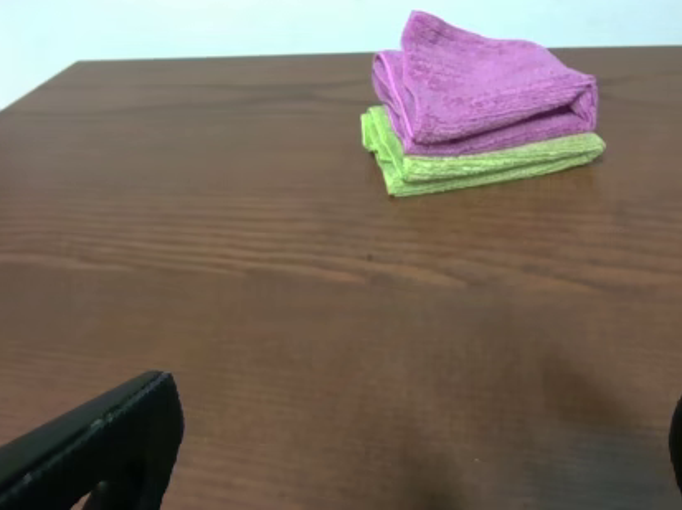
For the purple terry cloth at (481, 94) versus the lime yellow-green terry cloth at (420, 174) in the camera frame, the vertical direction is up.
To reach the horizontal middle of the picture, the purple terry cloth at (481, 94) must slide left.
